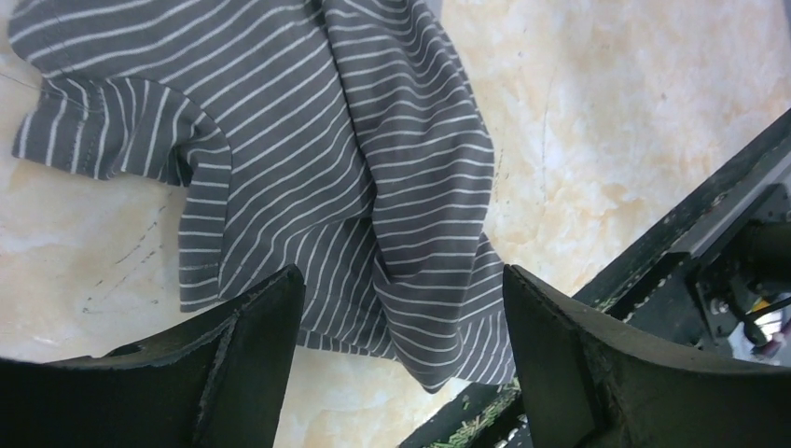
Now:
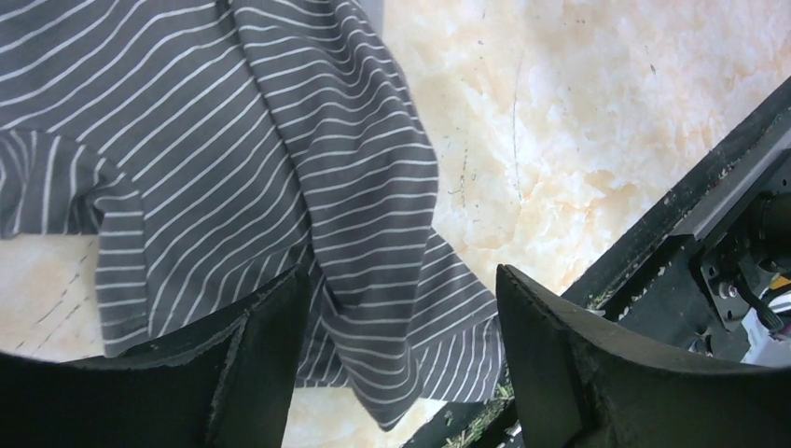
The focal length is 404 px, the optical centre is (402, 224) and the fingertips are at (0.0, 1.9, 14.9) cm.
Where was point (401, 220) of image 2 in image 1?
[464, 197]
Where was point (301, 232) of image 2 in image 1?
[362, 205]
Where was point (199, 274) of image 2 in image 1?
[269, 233]
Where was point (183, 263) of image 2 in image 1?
[257, 220]
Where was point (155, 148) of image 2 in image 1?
[250, 109]
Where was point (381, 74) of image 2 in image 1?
[452, 66]
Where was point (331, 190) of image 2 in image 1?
[399, 166]
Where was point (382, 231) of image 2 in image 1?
[445, 206]
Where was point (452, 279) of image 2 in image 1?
[488, 264]
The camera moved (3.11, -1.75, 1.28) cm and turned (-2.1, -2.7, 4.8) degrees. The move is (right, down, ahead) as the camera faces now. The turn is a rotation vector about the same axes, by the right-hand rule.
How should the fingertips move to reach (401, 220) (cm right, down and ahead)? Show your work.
In image 1: (464, 197)
Lens distortion: small
With the camera's turn undone = (464, 197) rotated by (2.1, 2.7, -4.8) degrees = (481, 176)
Parallax in x = 481 - 401 = 80 px
Pixels from centre = 481 - 402 = 79 px
Depth = (focal length × move right - pixels from centre × move ahead) / parallax = (404 × 3.11 - 79 × 1.28) / 80 = (1256.44 - 101.12) / 80 = 1155.32 / 80 = 14.4 cm
Right of the camera = (x - centre x) × depth / focal length = (401 - 402) × 14.4 / 404 = 0.0 cm
Down from the camera = (y - centre y) × depth / focal length = (220 - 224) × 14.4 / 404 = -0.1 cm
From the fingertips = (right, down, depth) - fingertips = (0.0, -0.1, 14.4) - (0.0, 1.9, 14.9) = (0.0, -2.0, -0.5) cm
Would closing now pinch that exact spot? maybe
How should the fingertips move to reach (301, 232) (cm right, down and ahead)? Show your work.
In image 1: (362, 205)
Lens distortion: small
With the camera's turn undone = (362, 205) rotated by (2.1, 2.7, -4.8) degrees = (379, 193)
Parallax in x = 379 - 301 = 78 px
Pixels from centre = 379 - 402 = -23 px
Depth = (focal length × move right - pixels from centre × move ahead) / parallax = (404 × 3.11 - (-23) × 1.28) / 78 = (1256.44 - (-29.44)) / 78 = 1285.88 / 78 = 16.5 cm
Right of the camera = (x - centre x) × depth / focal length = (301 - 402) × 16.5 / 404 = -4.1 cm
Down from the camera = (y - centre y) × depth / focal length = (232 - 224) × 16.5 / 404 = 0.3 cm
From the fingertips = (right, down, depth) - fingertips = (-4.1, 0.3, 16.5) - (0.0, 1.9, 14.9) = (-4.1, -1.6, 1.6) cm
Would closing now pinch that exact spot? no
